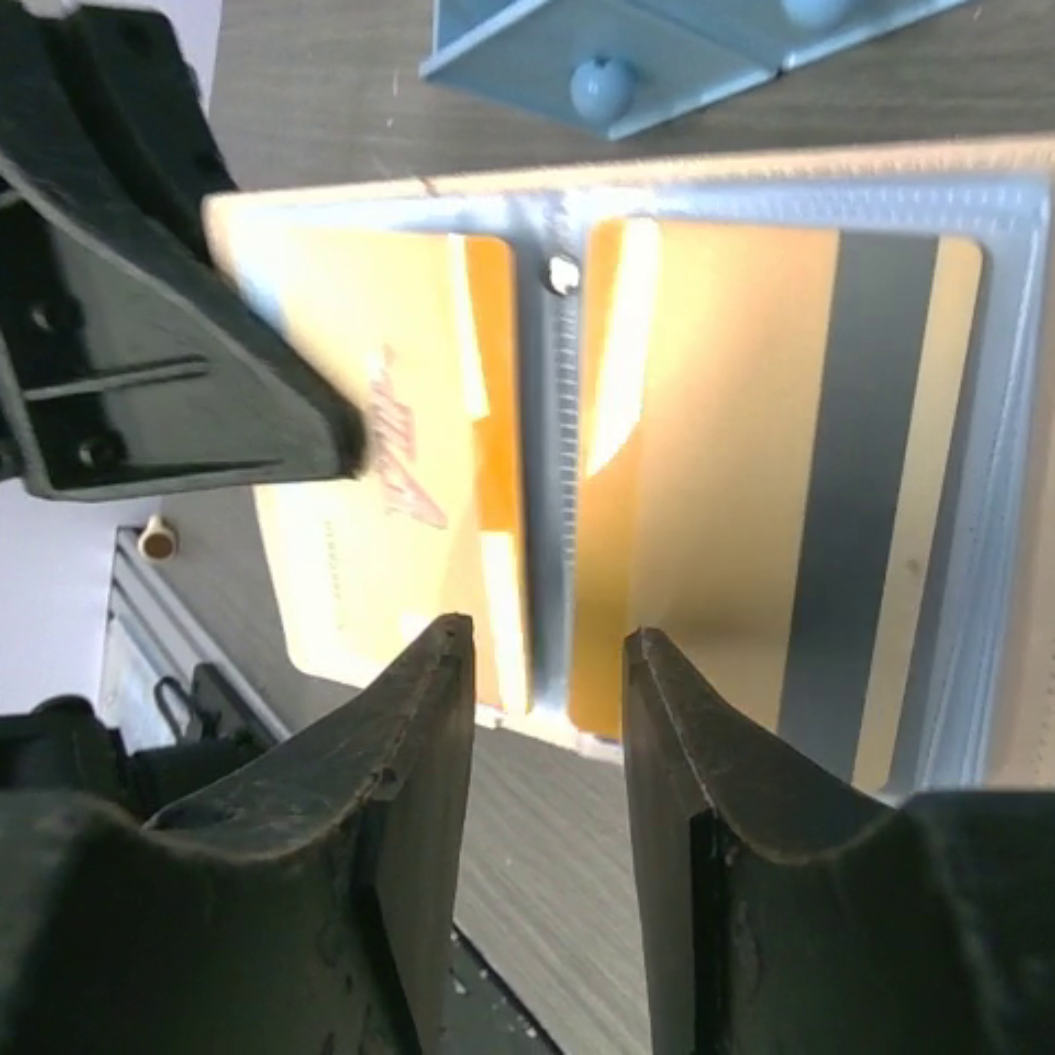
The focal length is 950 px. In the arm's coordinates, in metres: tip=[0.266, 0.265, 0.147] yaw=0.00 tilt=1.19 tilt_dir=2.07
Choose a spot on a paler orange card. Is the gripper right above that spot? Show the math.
Paler orange card: pixel (376, 438)
Where the gripper would land: (583, 636)
Offset right in the picture: about -0.035 m
Offset up in the picture: about 0.035 m
Picture right, in the arm's axes = (cos(yaw), sin(yaw)) = (cos(0.00), sin(0.00)) = (1.000, 0.000)
Picture up, in the arm's axes = (-sin(yaw), cos(yaw)) = (0.000, 1.000)
Move = offset right * picture right + offset up * picture up = -0.035 * (1.000, 0.000) + 0.035 * (0.000, 1.000) = (-0.035, 0.035) m
Target = tip + move = (0.266, 0.265) + (-0.035, 0.035) = (0.231, 0.300) m
Distance to move = sqrt((-0.035)^2 + 0.035^2) = 0.049 m
Lined up (within 0.02 m)? 0.049 >= 0.02, so no
